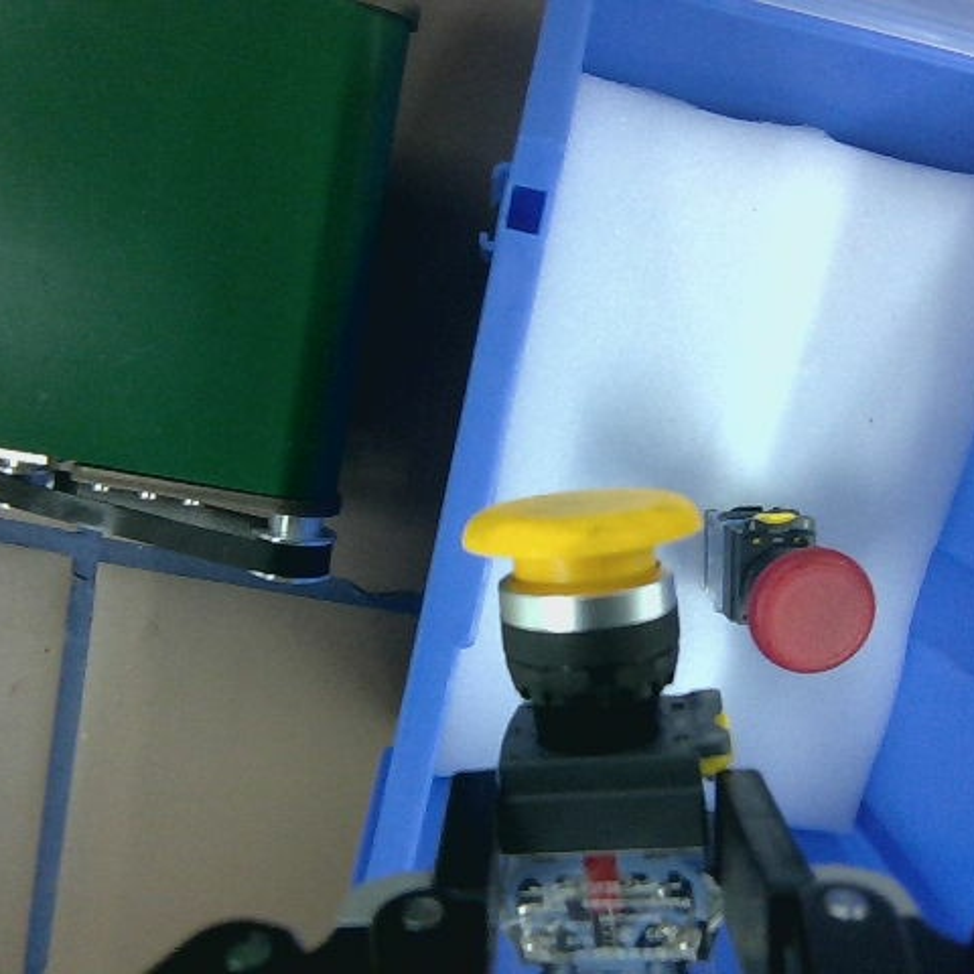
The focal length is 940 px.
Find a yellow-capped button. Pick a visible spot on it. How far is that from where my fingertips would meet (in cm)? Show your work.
Where the fingertips would meet: at (605, 826), depth ~ 16.0 cm
Yellow-capped button: at (575, 542), depth ~ 14.9 cm
Forward = object depth - fingertip depth = 14.9 - 16.0 = -1.1 cm
Right of the fingertips ~ -0.6 cm
Down from the fingertips ~ -4.9 cm
Distance = sqrt(forward**2 + right**2 + down**2) = sqrt((-1.1)**2 + (-0.6)**2 + (-4.9)**2) = 5.1 cm
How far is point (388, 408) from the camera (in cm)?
36.7
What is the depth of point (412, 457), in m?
0.372
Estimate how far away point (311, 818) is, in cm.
39.8
